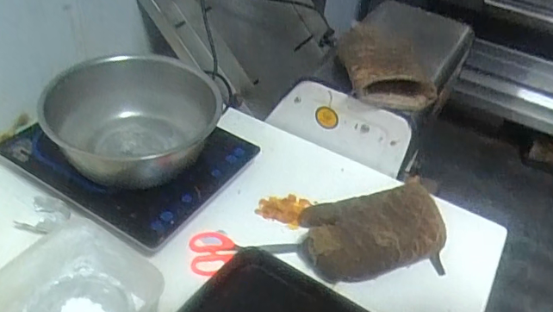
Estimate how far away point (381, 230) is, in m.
0.78
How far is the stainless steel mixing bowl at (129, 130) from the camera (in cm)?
80.5
